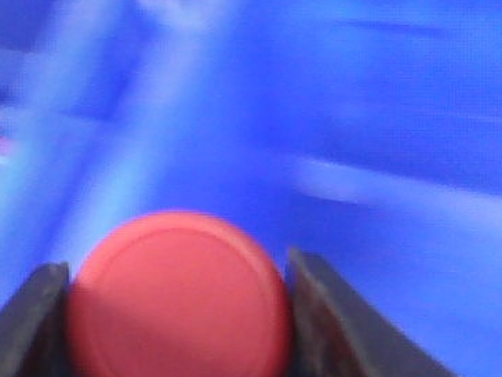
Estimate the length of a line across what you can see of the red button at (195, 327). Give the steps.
Physical size ≈ 3.4 cm
Edges: (69, 341), (290, 318)
Size in pixels = √((290 − 69)² + (341 − 318)²) = 222 px
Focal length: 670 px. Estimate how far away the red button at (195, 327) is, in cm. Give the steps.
Depth = focal length × physical size / size in pixels = 670 × 3.4 / 222 = 10.3 cm
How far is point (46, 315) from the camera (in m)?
0.094
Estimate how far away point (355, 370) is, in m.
0.080
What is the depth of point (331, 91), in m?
0.364
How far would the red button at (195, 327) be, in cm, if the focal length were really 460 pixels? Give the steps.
Depth = focal length × physical size / size in pixels = 460 × 3.4 / 222 = 7.0 cm
